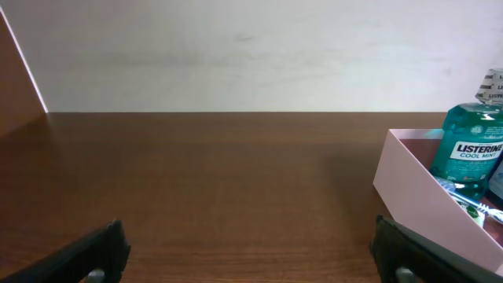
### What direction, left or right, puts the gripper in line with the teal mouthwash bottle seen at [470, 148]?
In this image, the teal mouthwash bottle seen at [470, 148] sits on the gripper's right.

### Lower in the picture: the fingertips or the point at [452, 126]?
In the picture, the fingertips appear lower than the point at [452, 126].

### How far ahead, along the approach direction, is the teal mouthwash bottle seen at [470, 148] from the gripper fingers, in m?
The approach-axis offset between the TCP and the teal mouthwash bottle seen at [470, 148] is 0.194 meters.

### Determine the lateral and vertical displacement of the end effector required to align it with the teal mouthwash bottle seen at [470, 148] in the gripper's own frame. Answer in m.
The alignment correction needed for the teal mouthwash bottle seen at [470, 148] in the tool frame is 0.258 meters to the right and 0.066 meters down.

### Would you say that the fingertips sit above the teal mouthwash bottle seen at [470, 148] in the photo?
No.

